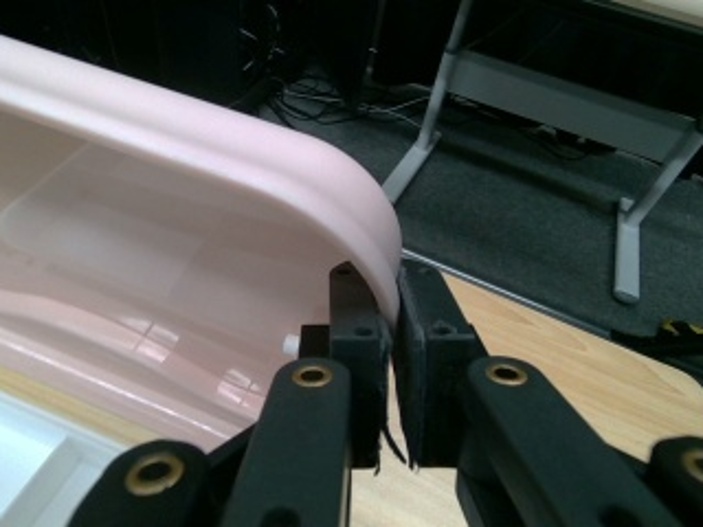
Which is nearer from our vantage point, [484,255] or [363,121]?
[484,255]

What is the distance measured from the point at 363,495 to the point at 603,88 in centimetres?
164.1

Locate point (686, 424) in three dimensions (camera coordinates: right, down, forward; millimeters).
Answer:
(275, 132, 394)

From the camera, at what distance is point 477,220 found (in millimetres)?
1538

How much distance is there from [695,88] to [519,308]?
1.478 meters

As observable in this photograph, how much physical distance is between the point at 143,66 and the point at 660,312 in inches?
66.07

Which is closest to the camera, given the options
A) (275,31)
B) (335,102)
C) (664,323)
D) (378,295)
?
(378,295)

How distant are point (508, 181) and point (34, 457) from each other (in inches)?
67.07

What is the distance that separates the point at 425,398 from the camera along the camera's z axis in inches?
3.04

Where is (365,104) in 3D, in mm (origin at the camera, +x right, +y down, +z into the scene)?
(57, -647, 1938)

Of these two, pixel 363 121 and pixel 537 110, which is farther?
pixel 363 121

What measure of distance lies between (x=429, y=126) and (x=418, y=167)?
156 millimetres

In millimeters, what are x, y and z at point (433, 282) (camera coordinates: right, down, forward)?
(16, 4, 95)

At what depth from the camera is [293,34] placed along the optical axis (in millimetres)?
1857

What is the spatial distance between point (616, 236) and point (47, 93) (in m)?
1.750

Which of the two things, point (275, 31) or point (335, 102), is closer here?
point (275, 31)

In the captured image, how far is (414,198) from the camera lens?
1.566m

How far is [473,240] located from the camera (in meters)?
1.471

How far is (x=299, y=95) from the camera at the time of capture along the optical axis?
6.254 ft

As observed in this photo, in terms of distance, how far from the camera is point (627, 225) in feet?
5.153

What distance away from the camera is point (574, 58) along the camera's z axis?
60.01 inches

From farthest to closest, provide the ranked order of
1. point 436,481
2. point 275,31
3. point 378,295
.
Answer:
point 275,31 → point 436,481 → point 378,295

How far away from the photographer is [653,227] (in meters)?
1.646
